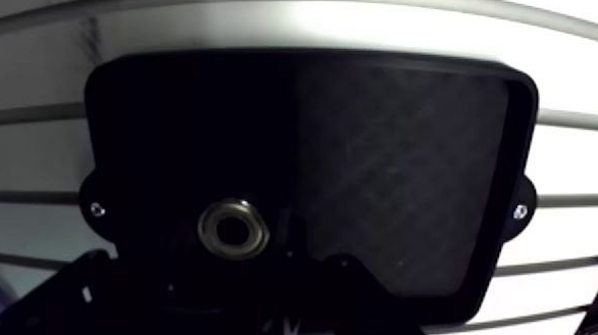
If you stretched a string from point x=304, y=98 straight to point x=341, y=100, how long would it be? 1.6 cm
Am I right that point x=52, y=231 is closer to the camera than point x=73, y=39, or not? no
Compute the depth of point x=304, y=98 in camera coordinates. 16.7 cm
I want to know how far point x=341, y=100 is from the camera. 16.7 cm
